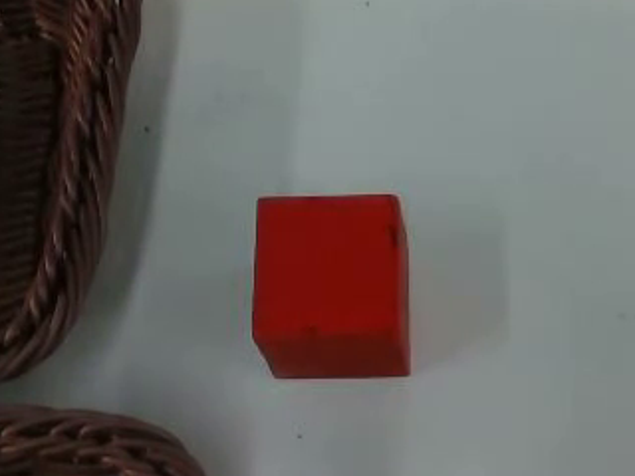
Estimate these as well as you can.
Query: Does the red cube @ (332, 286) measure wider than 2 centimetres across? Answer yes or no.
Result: yes
